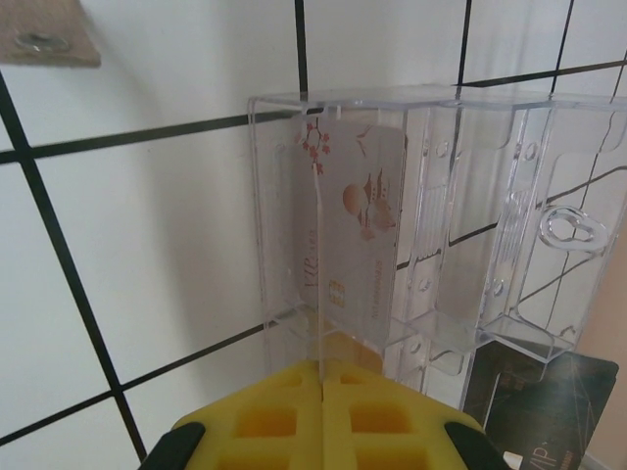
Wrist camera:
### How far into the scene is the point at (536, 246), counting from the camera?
33.3 cm.

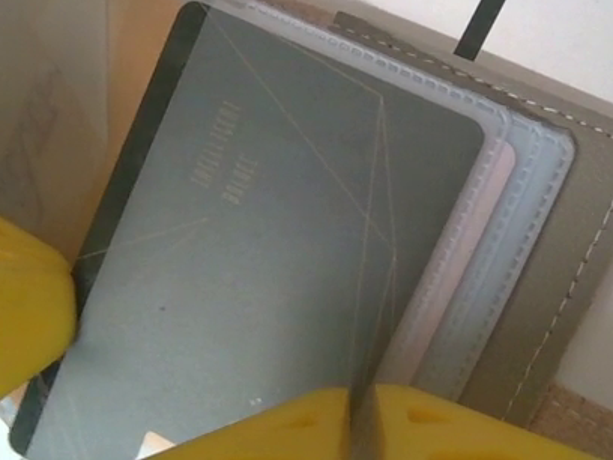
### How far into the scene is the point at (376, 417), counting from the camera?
8.4 cm.

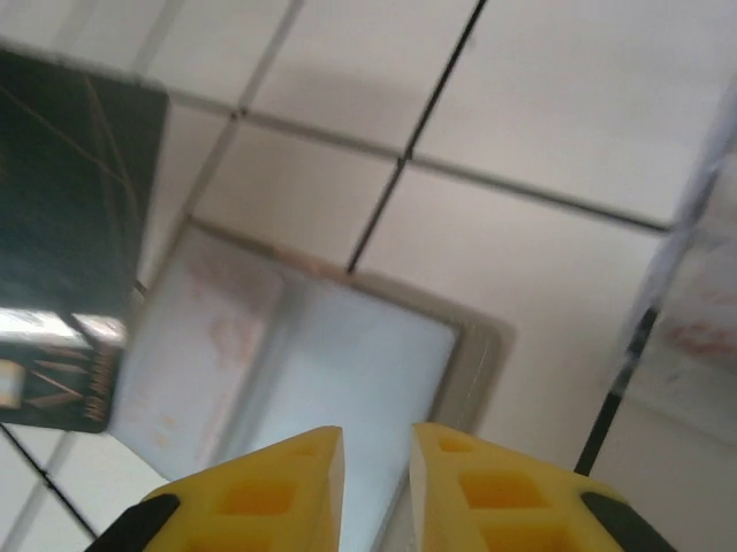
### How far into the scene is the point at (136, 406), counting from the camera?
19.4 cm.

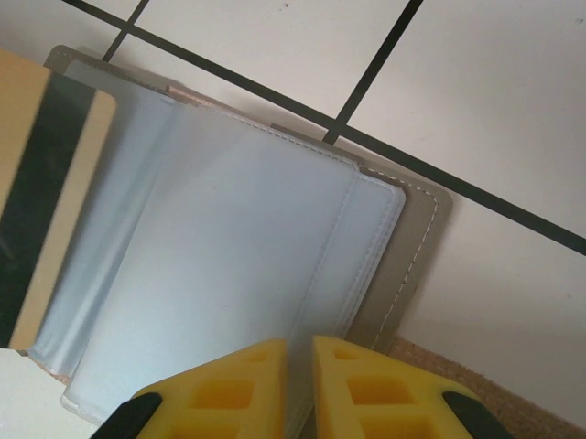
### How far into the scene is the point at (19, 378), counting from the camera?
12.4 cm.

